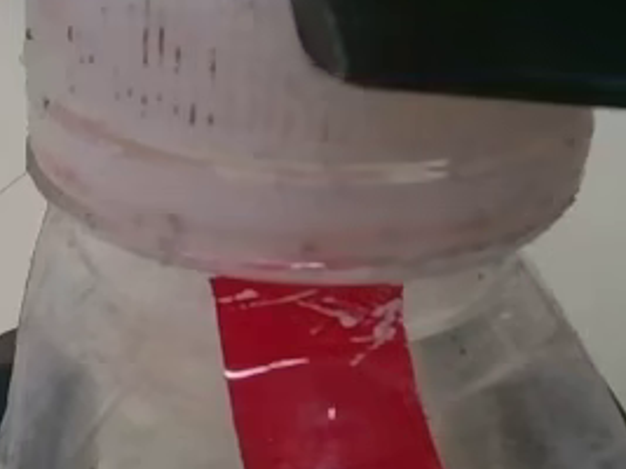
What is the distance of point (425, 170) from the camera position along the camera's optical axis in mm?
57

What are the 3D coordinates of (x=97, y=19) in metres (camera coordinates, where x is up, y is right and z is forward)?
(0.013, -0.013, 0.057)

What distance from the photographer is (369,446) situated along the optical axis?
5.8cm

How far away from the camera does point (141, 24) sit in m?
0.055

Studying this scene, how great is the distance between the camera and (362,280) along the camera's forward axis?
0.060 meters

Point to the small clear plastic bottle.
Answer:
[305, 460]

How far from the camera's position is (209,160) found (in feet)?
0.187

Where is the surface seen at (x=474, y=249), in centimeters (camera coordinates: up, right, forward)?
(-0.1, 1.0, 6.2)

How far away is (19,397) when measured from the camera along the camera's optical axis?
0.213 ft

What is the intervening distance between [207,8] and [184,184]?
0.011 metres

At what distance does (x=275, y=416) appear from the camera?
0.058m

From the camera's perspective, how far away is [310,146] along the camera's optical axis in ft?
0.185
